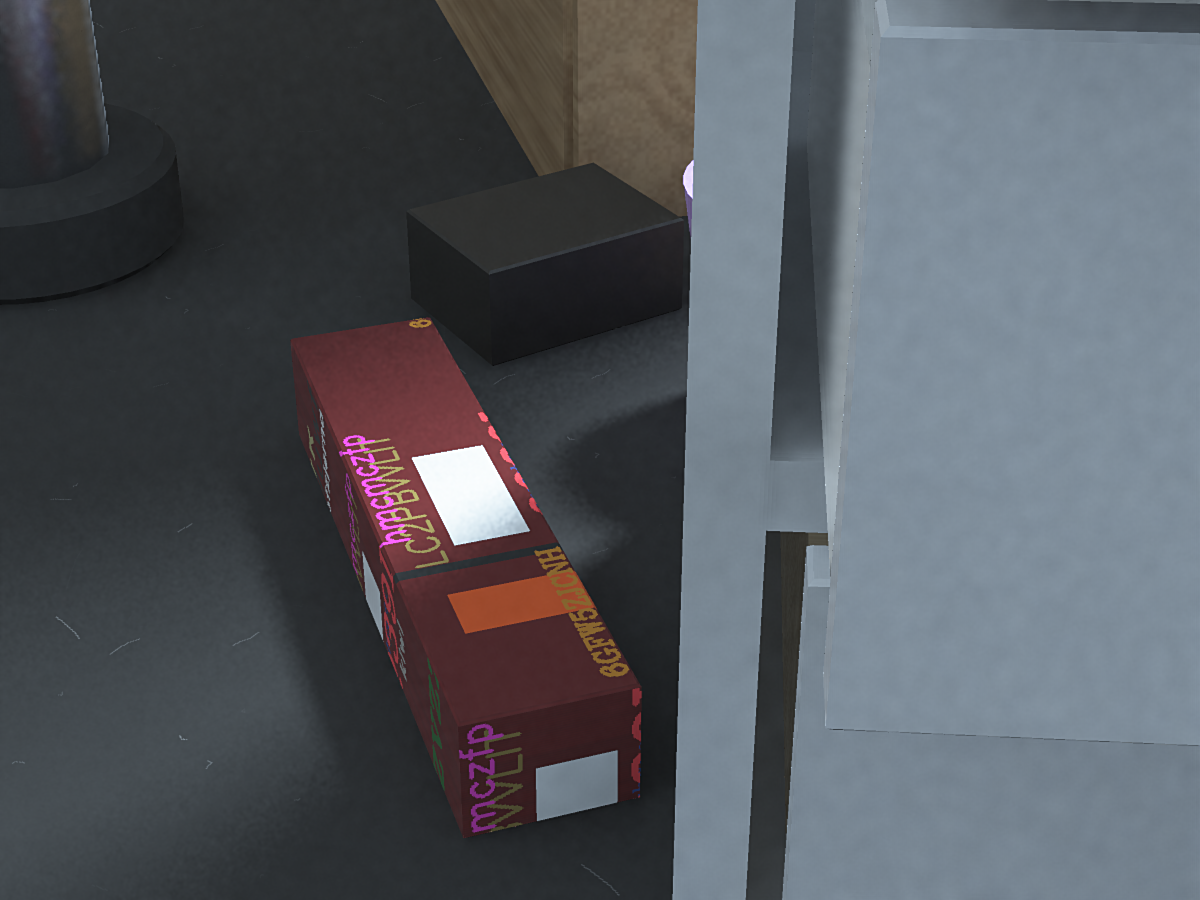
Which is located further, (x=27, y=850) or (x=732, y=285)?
(x=27, y=850)

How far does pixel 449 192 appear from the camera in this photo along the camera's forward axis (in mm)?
751

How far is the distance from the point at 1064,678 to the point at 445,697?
20.1cm

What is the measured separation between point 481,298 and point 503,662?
0.670 ft

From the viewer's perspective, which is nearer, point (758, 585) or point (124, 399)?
point (758, 585)

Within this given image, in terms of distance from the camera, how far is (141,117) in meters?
0.723

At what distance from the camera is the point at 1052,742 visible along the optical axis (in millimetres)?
347

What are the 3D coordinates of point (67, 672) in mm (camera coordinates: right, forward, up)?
(-136, 499, -57)

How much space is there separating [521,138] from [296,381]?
0.779 ft

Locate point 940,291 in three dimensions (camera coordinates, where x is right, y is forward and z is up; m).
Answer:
(0.041, 0.234, 0.019)

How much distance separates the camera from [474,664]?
446 millimetres

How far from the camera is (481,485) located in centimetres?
51.0

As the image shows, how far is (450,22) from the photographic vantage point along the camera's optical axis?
2.982 feet

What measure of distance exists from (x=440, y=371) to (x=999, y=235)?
0.345 meters

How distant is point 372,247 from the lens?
710 mm

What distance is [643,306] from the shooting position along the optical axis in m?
0.658
